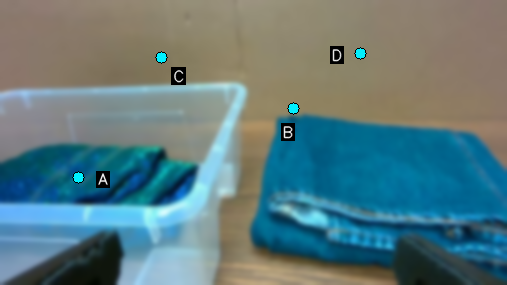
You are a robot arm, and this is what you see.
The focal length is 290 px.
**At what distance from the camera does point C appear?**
Approximately 612 millimetres.

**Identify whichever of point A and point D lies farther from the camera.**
I'd go with point D.

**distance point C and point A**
Best guess: 325 millimetres.

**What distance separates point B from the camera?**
Looks like 626 millimetres.

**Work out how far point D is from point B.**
About 168 millimetres apart.

